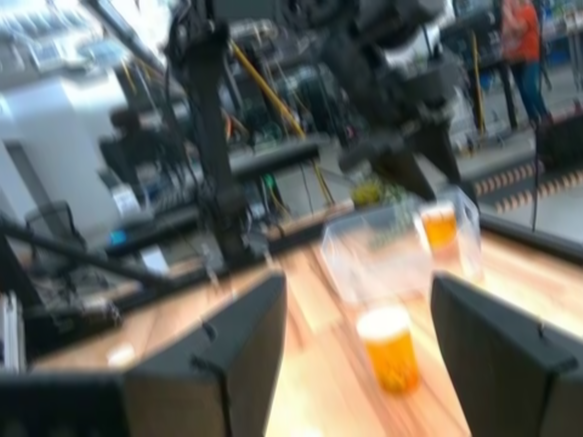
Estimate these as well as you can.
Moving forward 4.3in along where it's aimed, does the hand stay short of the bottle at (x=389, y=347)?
yes
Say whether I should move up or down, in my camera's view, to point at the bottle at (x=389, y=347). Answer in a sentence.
For pointing at the bottle at (x=389, y=347), the required shift in the wrist image is down.
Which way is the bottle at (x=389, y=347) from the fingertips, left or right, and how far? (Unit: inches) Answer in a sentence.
To line the gripper up with the bottle at (x=389, y=347), it needs to move 1.6in right.
